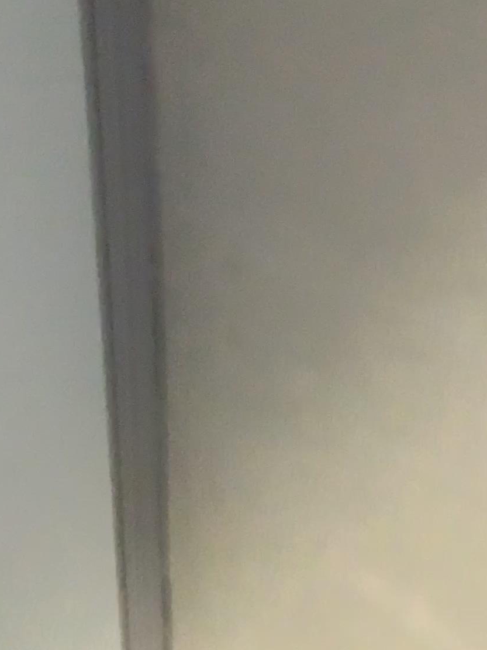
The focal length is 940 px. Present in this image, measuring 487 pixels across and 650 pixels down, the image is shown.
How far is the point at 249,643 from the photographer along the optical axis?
712 millimetres

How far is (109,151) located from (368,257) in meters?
0.15

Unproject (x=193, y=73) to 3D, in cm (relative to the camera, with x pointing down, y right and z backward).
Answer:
(-15, -3, -54)

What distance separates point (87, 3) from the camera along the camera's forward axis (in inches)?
18.3

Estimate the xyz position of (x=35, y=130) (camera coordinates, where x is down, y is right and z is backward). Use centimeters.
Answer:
(-10, -10, -46)

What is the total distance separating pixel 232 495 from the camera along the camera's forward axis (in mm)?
657

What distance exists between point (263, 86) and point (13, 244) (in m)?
0.17

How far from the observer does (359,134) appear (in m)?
0.49

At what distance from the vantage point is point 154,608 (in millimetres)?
724

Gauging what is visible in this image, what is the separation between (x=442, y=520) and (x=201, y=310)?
198 mm

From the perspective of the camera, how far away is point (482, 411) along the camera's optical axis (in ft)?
1.68

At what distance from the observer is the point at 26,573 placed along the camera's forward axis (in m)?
0.56

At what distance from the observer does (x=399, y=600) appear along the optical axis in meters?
0.60

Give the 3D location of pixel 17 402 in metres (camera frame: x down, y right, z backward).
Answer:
(0.04, -0.12, -0.51)

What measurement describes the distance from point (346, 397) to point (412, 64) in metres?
0.21

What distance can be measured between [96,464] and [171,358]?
9 cm

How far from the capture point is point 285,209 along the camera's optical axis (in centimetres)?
54
